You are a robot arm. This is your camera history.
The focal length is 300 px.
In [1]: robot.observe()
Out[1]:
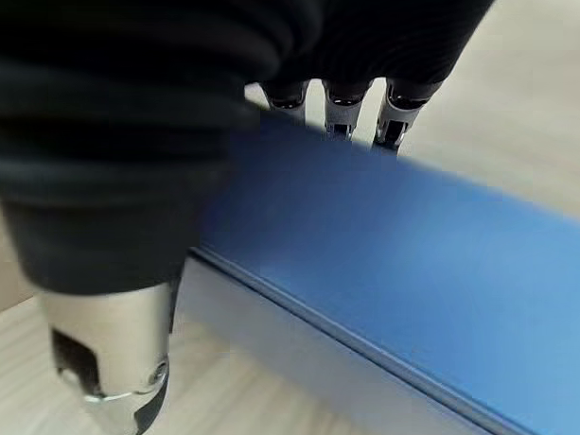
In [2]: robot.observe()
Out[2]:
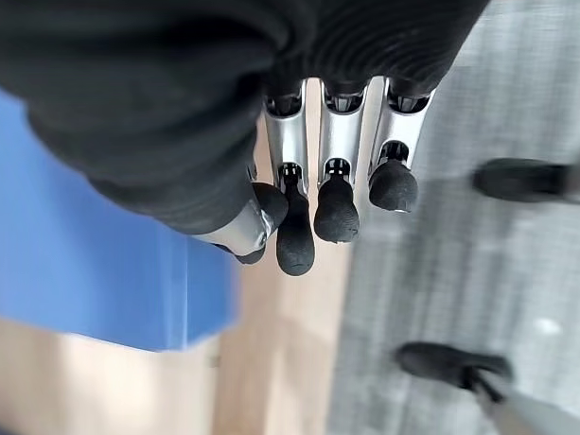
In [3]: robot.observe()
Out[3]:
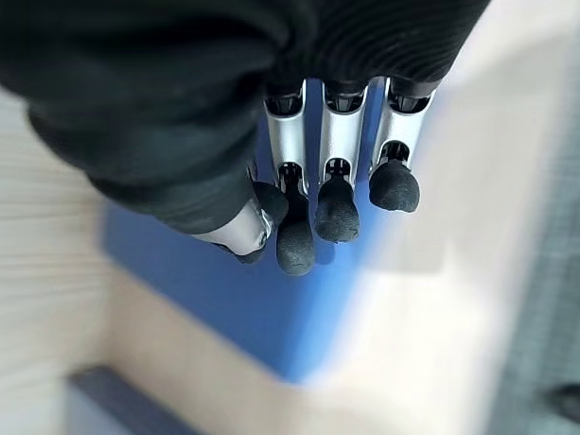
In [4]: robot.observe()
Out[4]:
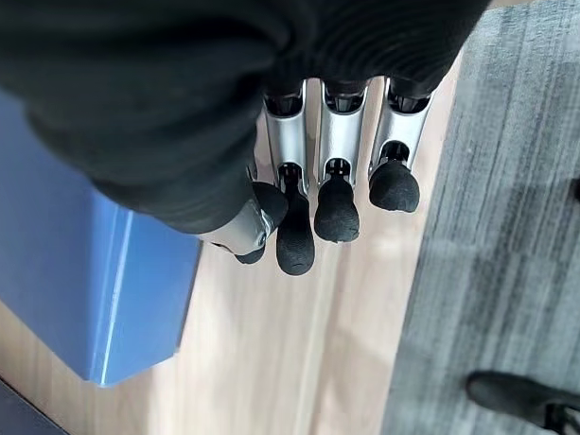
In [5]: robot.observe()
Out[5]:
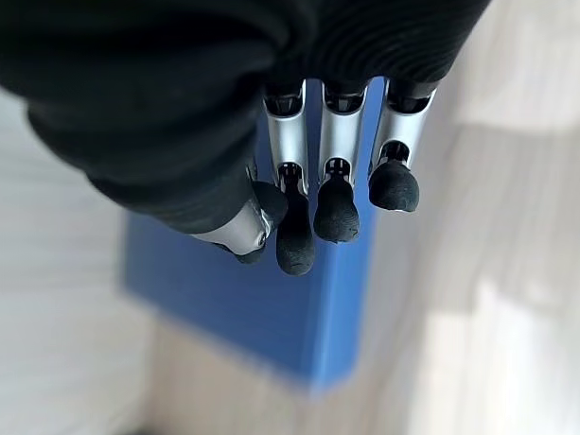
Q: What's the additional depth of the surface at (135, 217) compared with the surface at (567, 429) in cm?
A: 13.2cm
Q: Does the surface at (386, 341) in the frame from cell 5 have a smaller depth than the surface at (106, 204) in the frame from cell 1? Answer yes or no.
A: no
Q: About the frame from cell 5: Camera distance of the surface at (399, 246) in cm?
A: 17.9cm
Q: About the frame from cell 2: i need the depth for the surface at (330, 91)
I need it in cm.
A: 11.6cm
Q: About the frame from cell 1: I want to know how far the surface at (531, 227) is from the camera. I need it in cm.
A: 9.6cm
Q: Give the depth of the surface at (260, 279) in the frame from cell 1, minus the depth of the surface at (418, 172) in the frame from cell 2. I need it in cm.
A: -46.2cm
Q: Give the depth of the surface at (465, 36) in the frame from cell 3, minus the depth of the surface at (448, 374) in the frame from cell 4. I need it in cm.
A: -45.7cm
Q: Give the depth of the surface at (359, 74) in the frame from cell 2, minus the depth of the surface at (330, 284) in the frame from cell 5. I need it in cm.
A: -7.6cm
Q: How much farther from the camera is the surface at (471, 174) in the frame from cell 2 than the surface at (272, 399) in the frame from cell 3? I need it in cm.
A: 30.9cm
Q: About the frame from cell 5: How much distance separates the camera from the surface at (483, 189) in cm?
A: 15.9cm
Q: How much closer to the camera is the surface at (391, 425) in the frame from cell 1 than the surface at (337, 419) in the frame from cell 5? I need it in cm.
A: 6.6cm
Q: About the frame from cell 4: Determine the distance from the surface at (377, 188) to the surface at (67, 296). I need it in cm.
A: 16.1cm
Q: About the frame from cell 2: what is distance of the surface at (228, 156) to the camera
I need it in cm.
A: 6.1cm
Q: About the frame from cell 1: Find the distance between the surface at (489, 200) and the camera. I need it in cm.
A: 10.3cm
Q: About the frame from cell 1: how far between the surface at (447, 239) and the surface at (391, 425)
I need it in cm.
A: 8.4cm
